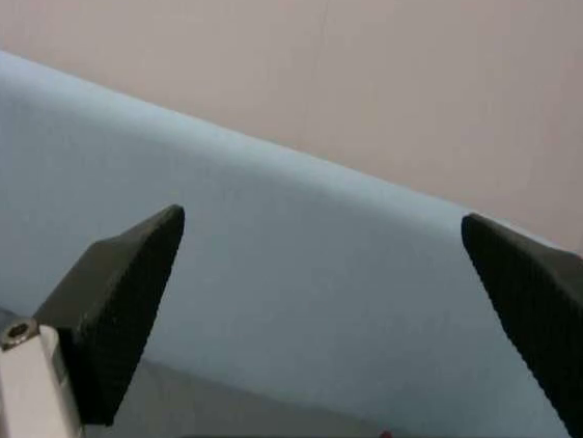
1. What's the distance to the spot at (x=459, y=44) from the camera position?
In camera coordinates, the spot at (x=459, y=44) has a depth of 29.1 inches.
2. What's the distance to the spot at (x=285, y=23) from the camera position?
In camera coordinates, the spot at (x=285, y=23) has a depth of 28.8 inches.
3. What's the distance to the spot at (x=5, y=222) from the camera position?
In camera coordinates, the spot at (x=5, y=222) has a depth of 25.9 inches.
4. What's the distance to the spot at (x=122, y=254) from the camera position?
In camera coordinates, the spot at (x=122, y=254) has a depth of 3.7 inches.
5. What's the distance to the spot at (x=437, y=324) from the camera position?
In camera coordinates, the spot at (x=437, y=324) has a depth of 27.4 inches.
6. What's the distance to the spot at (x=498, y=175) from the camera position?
In camera coordinates, the spot at (x=498, y=175) has a depth of 31.5 inches.
